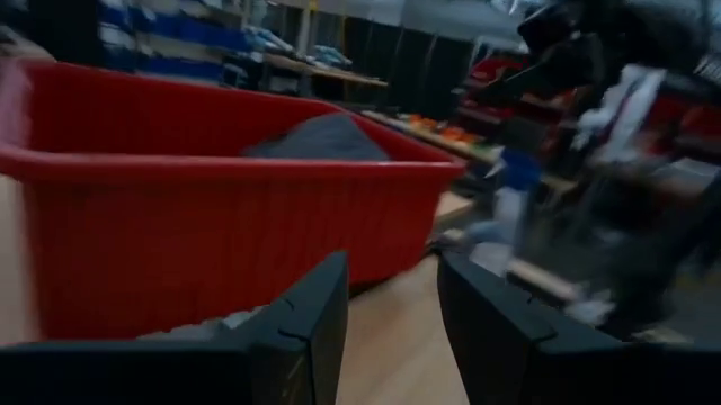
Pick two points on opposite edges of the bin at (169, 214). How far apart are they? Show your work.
Physical span ≈ 51.5 cm
Edge pixels: (23, 196), (422, 246)
Apparent span = √((422 - 23)² + (246 - 196)²) = 402 px
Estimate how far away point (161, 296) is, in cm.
36.7
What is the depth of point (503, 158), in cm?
64.3
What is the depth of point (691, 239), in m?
0.577
